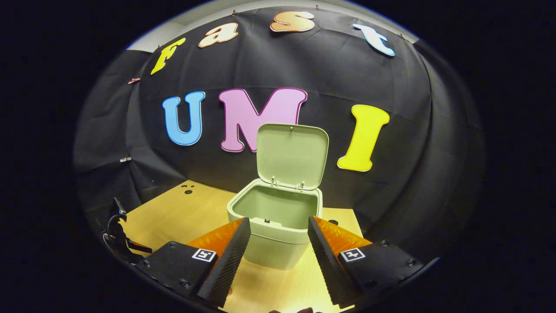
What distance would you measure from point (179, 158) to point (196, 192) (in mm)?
250

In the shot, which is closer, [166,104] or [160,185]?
[166,104]

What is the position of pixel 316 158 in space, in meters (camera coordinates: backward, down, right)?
(-0.352, -0.009, 0.100)

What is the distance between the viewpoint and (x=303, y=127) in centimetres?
32.9

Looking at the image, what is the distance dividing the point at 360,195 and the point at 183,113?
3.186 ft

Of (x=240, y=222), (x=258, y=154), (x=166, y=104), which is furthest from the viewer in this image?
(x=166, y=104)

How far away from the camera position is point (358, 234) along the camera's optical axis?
0.47 metres

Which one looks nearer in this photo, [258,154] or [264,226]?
[264,226]

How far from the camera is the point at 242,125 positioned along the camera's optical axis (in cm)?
51.8

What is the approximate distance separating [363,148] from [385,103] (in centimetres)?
22.7

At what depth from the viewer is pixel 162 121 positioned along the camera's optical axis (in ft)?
1.79

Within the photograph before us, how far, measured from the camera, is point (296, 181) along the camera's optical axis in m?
0.40

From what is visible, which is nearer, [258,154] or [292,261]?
[292,261]

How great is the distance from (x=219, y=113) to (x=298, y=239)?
0.56 metres

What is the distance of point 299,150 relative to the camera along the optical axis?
14.11 inches

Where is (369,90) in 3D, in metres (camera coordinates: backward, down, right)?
(-0.356, -0.288, 0.327)

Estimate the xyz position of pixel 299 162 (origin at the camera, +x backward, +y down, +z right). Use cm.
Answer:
(-37.4, 0.4, 5.8)

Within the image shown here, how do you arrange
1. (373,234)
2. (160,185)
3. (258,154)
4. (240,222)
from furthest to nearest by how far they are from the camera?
1. (160,185)
2. (373,234)
3. (258,154)
4. (240,222)

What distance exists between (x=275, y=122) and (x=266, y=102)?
0.09 meters

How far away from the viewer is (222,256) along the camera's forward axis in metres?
0.07

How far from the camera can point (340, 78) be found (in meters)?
0.37

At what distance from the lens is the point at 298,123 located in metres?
0.48

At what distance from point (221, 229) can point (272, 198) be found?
0.35 meters
